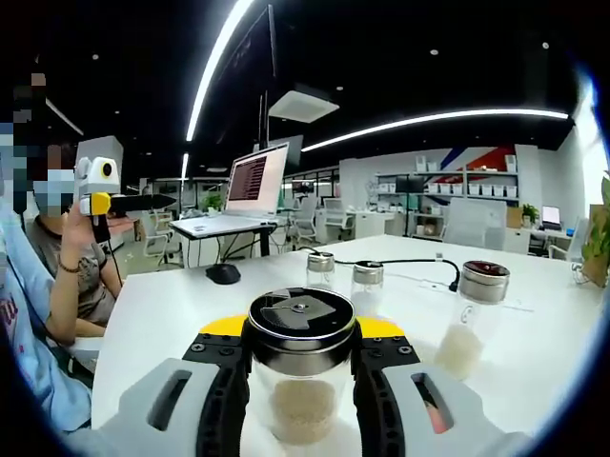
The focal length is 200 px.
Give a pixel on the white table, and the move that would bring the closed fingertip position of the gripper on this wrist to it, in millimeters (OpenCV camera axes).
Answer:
(172,314), offset (-229, 89, 131)

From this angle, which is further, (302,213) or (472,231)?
(302,213)

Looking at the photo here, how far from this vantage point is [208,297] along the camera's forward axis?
342mm

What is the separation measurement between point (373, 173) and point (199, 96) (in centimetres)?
457.0

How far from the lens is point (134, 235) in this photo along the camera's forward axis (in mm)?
3852

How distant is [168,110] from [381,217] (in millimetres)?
4388

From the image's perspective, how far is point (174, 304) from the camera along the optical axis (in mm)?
296

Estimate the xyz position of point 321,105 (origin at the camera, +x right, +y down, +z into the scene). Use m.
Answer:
(0.304, -2.003, 2.834)

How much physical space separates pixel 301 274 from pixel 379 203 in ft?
16.733

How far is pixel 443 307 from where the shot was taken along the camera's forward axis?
0.894 ft

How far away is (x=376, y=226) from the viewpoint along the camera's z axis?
11.222 feet

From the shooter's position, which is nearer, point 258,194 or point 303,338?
point 303,338

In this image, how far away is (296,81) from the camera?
2.312 m

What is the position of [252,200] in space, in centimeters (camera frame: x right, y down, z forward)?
(-17.3, -9.3, 66.6)

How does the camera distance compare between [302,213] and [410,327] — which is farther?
[302,213]

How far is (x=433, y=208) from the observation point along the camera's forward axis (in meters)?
4.308

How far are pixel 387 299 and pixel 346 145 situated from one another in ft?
17.806

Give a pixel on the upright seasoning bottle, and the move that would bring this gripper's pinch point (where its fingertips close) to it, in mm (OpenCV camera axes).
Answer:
(301, 367), offset (-12, 6, -55)

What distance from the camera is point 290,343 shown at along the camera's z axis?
7.2cm
